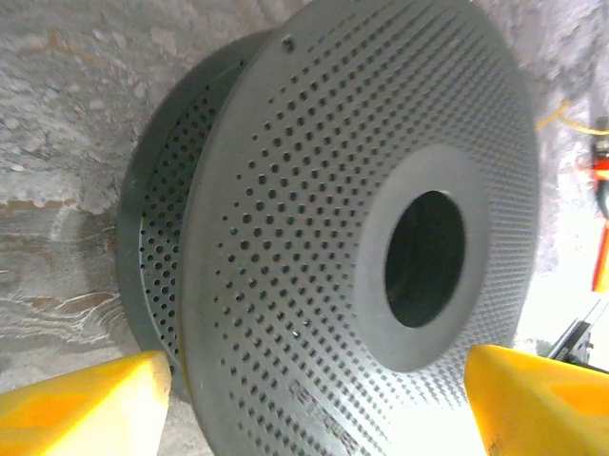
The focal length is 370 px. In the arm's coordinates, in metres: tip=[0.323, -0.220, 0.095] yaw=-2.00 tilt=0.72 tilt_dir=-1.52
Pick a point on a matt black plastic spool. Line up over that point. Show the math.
Matt black plastic spool: pixel (167, 152)
Spot straight below the gripper: (283, 349)
Error right in the image: about -0.010 m
Error up in the image: about 0.057 m
Image right, in the arm's axes = (cos(yaw), sin(yaw)) = (cos(-2.00), sin(-2.00)) = (-0.416, -0.909)
Image up, in the arm's axes = (-sin(yaw), cos(yaw)) = (0.909, -0.416)
Move = error right * image right + error up * image up = -0.010 * (-0.416, -0.909) + 0.057 * (0.909, -0.416) = (0.056, -0.015) m
Target = tip + move = (0.323, -0.220) + (0.056, -0.015) = (0.379, -0.235) m
Distance to move = sqrt(0.056^2 + (-0.015)^2) = 0.058 m
Already lined up (within 0.02 m)? 0.058 >= 0.02, so no
